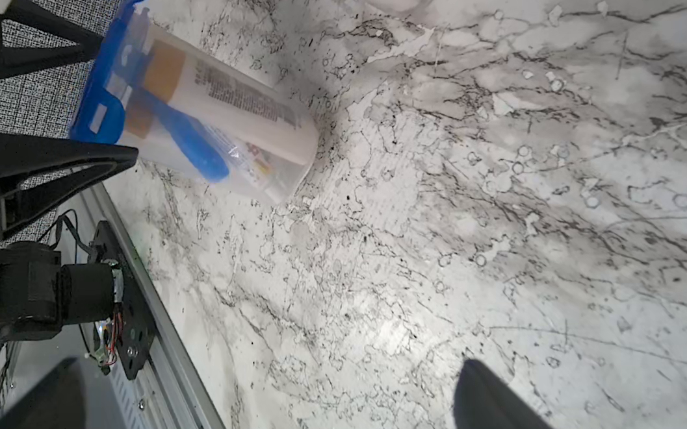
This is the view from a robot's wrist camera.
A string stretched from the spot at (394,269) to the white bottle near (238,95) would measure 13 centimetres.
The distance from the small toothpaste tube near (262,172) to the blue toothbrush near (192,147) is 6 centimetres.
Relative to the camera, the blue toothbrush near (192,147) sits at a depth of 24 centimetres.
